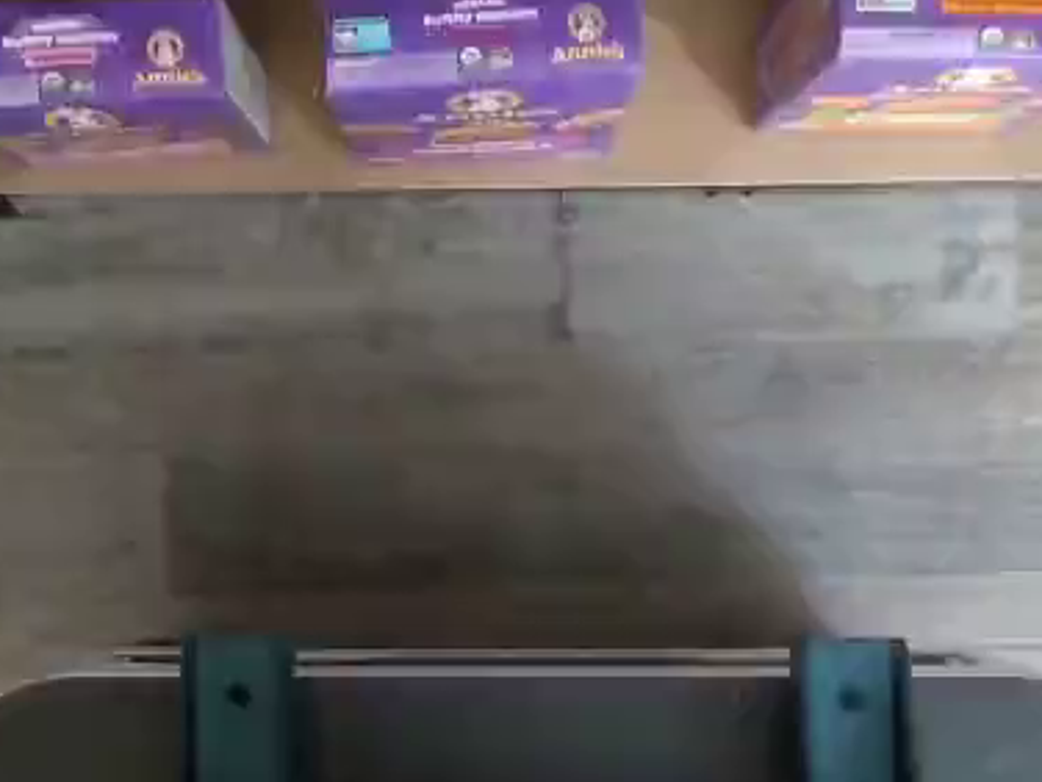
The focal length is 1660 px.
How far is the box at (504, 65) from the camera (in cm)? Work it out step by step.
Actual size ≈ 13.5 cm
Edge pixels: (327, 71), (640, 62)
Size in pixels = √((640 − 327)² + (71 − 62)²) = 313 px
Depth = focal length × actual size ÷ size in pixels = 1660 × 13.5 ÷ 313 = 71.6 cm
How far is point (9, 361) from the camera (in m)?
1.009
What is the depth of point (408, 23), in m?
0.721
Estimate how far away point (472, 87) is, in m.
0.728
